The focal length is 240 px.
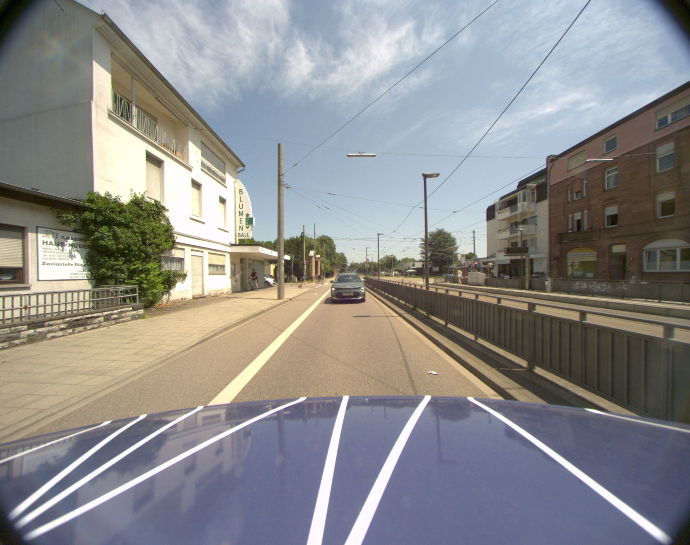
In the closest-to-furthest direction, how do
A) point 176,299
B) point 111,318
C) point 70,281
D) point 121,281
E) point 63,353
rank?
point 63,353 → point 111,318 → point 70,281 → point 121,281 → point 176,299

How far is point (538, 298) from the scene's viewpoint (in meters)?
14.5

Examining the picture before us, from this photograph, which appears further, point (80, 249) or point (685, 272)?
point (685, 272)

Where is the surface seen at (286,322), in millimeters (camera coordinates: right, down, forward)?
(-2108, 1665, 8508)

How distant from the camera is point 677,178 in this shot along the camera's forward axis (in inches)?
670

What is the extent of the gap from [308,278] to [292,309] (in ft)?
89.2

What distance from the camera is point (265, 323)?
8350 millimetres

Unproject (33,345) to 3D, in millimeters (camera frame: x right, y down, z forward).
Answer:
(-6501, 1466, 5043)

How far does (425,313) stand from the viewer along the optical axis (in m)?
7.71

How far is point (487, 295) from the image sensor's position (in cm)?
1880

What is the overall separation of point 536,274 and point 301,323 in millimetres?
32560

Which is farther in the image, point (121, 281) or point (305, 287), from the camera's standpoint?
point (305, 287)

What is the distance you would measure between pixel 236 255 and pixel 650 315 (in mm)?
22286

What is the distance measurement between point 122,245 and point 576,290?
2241 centimetres

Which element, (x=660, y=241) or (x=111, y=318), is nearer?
(x=111, y=318)

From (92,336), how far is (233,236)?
505 inches

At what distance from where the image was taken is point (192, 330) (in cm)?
707

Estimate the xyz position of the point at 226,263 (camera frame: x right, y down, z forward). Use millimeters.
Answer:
(-8414, -864, 17081)

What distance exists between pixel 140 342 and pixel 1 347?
2.01 metres

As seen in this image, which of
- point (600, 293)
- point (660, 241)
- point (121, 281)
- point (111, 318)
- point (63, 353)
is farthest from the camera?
point (660, 241)

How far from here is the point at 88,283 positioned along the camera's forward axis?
792cm

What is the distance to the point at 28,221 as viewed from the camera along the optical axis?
21.1 ft

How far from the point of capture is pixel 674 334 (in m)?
6.99
